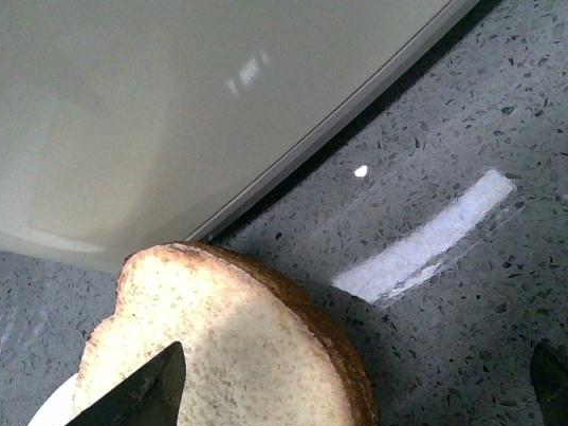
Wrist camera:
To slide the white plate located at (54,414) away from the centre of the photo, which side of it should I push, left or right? right
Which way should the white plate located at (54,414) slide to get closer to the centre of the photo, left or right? right
